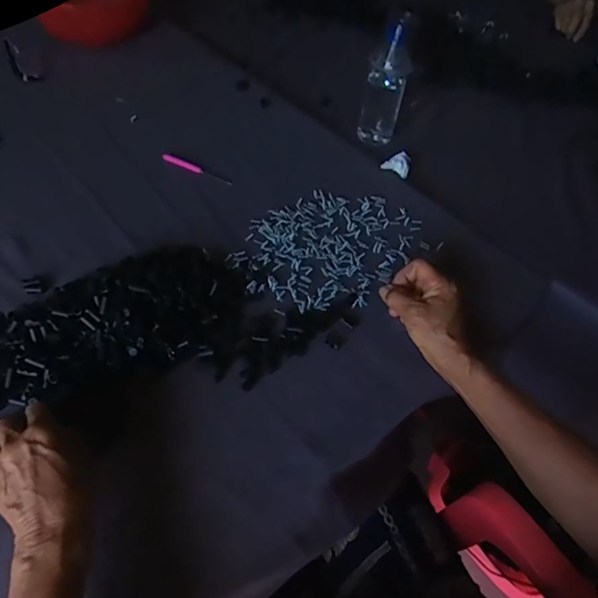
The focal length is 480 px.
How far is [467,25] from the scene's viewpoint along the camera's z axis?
1.13 meters

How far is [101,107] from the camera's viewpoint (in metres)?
0.77

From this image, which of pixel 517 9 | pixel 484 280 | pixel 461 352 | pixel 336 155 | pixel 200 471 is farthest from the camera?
pixel 517 9

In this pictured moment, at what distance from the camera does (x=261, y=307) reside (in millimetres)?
531

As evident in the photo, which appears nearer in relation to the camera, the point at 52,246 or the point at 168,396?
the point at 168,396

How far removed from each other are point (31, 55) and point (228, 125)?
14.41 inches

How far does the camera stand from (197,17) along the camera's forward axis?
107.4 centimetres

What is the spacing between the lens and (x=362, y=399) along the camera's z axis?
0.47 meters

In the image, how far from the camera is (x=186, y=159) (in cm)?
68.2

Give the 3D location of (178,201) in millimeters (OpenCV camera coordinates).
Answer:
(-161, -130, 641)

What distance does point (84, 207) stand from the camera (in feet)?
2.02

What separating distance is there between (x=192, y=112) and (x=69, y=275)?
0.37 m

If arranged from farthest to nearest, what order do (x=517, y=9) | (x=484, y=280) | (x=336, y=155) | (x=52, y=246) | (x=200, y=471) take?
(x=517, y=9) > (x=336, y=155) > (x=484, y=280) > (x=52, y=246) > (x=200, y=471)

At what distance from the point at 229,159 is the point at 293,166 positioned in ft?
0.31

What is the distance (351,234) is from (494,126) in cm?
45.8

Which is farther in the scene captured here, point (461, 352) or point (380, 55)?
point (380, 55)

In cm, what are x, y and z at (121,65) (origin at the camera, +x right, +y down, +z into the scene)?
(-31.4, -41.2, 85.4)

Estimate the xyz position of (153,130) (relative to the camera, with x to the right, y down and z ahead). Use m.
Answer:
(-0.223, -0.258, 0.739)

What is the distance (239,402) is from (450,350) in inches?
8.21

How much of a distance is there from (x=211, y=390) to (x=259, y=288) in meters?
0.14

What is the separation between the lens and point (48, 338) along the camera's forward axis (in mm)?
456

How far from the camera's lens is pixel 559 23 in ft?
3.69

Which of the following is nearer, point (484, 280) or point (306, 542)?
point (306, 542)
